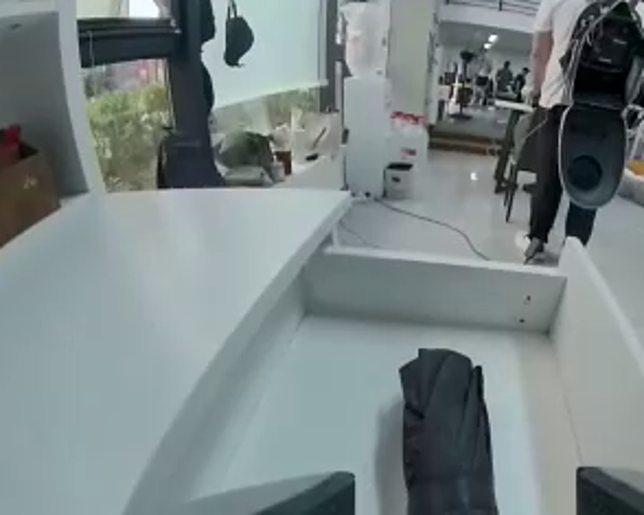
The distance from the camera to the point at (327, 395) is 28.5 cm.
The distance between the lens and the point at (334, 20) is 261.8 cm.
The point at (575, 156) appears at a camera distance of 108.3 cm.
